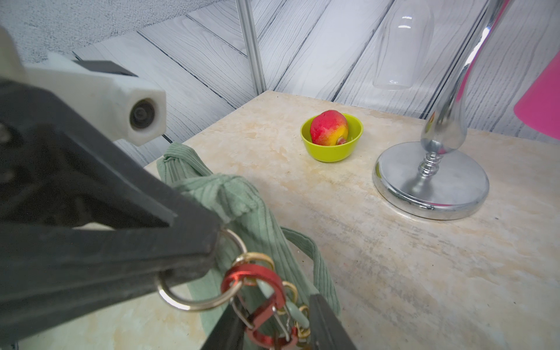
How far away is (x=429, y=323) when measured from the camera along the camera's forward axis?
19.3cm

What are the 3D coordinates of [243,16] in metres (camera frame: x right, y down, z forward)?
(-0.092, -0.431, 0.540)

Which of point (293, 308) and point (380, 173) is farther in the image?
point (380, 173)

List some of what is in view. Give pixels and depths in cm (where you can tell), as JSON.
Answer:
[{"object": "bag", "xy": [242, 206]}, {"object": "chrome stand", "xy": [430, 184], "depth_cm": 27.3}, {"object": "table", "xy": [394, 273], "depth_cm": 22.7}, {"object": "red clasp", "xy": [254, 270], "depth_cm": 7.4}]

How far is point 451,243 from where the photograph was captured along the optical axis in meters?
0.239

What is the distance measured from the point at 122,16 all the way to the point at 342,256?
56.9 cm

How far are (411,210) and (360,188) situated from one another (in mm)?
73

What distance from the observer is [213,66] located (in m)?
0.538

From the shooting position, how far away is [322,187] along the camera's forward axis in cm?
32.7

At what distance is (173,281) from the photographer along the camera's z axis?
0.064 metres

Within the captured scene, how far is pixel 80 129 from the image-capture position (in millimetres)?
62

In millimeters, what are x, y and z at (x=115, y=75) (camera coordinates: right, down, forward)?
(-89, -56, 108)

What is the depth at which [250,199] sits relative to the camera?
9.2 centimetres

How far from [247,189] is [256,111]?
1.628 ft

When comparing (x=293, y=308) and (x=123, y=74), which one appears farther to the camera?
(x=123, y=74)

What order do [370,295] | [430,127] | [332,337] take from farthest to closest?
[430,127], [370,295], [332,337]

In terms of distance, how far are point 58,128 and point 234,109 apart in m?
0.608

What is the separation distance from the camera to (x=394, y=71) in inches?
10.87
